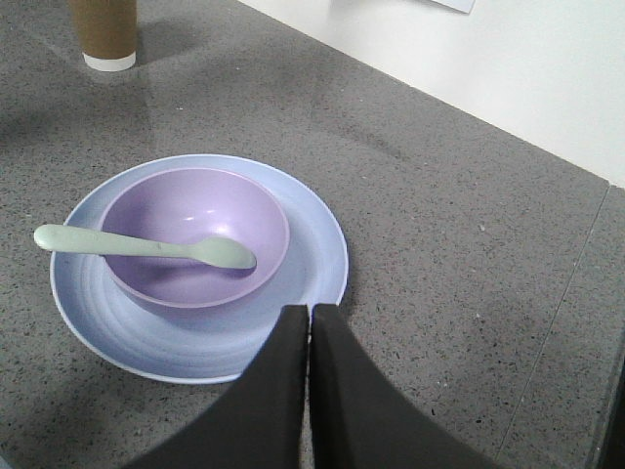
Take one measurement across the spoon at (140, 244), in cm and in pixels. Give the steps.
Actual size ≈ 15.3 cm
Endpoints: (34, 236), (253, 254)
Size in pixels = √((253 − 34)² + (254 − 236)²) = 220 px
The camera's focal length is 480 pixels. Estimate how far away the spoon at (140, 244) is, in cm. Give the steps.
Depth = focal length × actual size ÷ size in pixels = 480 × 15.3 ÷ 220 = 33.4 cm
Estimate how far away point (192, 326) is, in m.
0.348
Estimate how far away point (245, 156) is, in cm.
49.7
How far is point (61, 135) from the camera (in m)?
0.474
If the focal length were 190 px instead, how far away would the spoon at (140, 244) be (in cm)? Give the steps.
Depth = focal length × actual size ÷ size in pixels = 190 × 15.3 ÷ 220 = 13.2 cm
